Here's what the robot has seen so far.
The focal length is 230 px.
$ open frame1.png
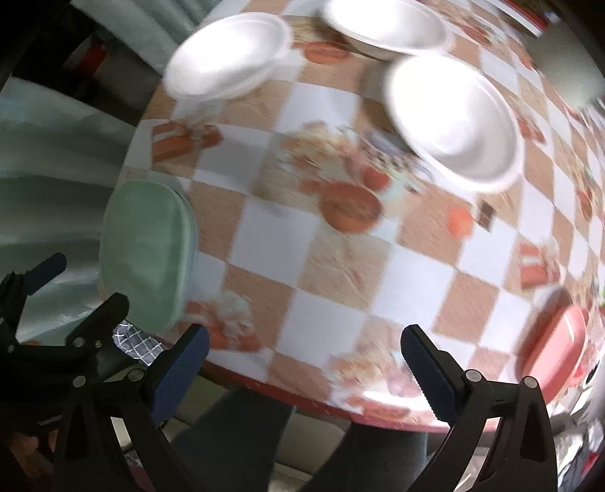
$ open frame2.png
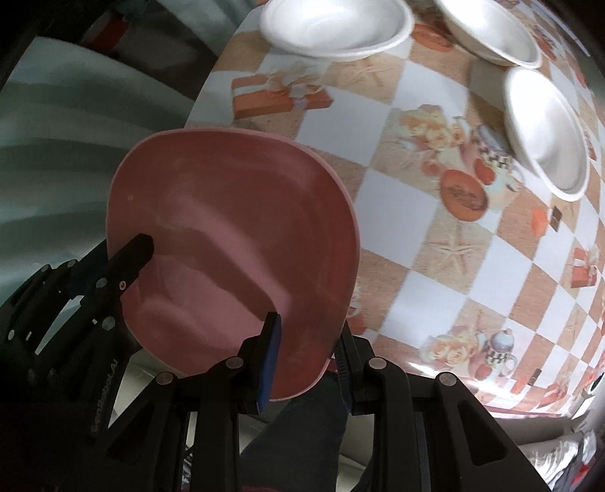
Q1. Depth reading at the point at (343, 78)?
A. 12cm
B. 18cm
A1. B.

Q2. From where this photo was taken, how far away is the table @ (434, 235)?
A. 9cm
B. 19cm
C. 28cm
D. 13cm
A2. B.

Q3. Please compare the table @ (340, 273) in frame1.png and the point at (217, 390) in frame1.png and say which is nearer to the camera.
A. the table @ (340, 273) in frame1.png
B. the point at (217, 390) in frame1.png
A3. A.

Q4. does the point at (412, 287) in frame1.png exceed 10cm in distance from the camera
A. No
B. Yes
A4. B.

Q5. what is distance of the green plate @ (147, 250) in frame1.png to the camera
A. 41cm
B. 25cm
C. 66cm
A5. B.

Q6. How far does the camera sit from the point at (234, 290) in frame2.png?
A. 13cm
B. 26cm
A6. A.

